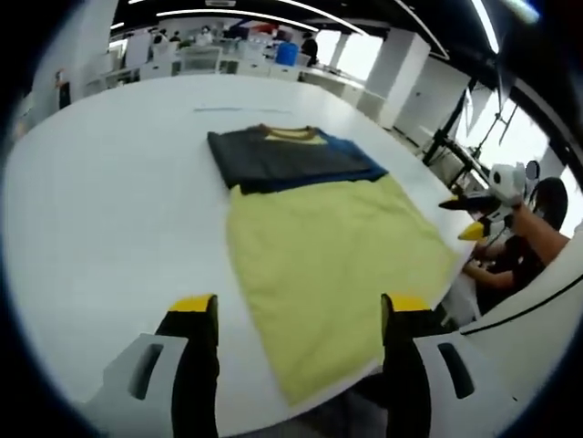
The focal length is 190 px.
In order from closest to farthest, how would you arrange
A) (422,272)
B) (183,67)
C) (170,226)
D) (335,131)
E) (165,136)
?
(170,226), (422,272), (165,136), (335,131), (183,67)

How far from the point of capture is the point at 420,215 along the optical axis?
33.2cm

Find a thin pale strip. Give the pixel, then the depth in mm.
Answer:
(242, 109), 437 mm

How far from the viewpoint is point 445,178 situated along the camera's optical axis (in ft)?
5.275

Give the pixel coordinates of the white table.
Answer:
(108,202)

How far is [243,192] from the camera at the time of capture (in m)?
0.235

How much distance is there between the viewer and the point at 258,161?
0.278 m

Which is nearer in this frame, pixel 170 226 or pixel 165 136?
pixel 170 226

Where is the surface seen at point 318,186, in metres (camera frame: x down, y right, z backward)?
(-0.044, 0.029, -0.293)

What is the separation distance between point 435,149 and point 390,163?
48.4 cm

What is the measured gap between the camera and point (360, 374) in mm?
133

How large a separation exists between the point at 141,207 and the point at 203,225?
3.57 inches

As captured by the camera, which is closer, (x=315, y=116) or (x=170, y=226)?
(x=170, y=226)

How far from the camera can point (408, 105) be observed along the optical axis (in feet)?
12.121

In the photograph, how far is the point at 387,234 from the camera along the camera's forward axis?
0.267 metres

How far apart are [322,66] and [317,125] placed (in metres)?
4.814

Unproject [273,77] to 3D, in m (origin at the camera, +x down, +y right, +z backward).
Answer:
(-1.716, -0.319, -1.951)

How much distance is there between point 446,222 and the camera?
0.364 m

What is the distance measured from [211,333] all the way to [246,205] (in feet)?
0.535
